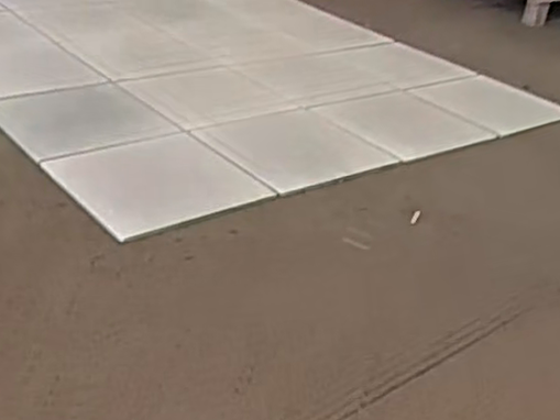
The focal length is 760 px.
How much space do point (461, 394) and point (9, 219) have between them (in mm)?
734

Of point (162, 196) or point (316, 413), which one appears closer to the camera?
point (316, 413)

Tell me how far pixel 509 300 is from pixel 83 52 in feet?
4.16

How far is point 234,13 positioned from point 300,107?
66.9 cm

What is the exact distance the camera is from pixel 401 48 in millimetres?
2153

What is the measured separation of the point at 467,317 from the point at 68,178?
0.71m

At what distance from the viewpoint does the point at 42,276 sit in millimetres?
1066

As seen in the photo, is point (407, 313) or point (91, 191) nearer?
point (407, 313)

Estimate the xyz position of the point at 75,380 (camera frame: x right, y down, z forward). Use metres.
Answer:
(-0.236, 0.198, 0.881)

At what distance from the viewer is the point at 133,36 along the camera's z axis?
2051 millimetres

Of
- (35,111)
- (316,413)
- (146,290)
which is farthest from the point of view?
(35,111)

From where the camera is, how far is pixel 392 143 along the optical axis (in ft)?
5.23

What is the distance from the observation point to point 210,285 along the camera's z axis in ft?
3.48

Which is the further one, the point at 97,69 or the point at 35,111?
the point at 97,69

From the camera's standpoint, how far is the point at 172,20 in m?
2.18

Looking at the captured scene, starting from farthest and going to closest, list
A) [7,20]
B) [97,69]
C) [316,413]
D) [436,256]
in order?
1. [7,20]
2. [97,69]
3. [436,256]
4. [316,413]

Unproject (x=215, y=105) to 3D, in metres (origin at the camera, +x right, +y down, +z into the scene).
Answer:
(-0.140, -0.227, 1.652)

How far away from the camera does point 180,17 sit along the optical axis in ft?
7.29

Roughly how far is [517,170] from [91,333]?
0.87 m

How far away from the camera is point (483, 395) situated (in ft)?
3.08

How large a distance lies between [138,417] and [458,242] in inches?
24.33

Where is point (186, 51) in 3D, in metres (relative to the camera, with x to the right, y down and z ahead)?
(-0.243, -0.414, 1.985)

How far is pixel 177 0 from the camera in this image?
7.570 ft
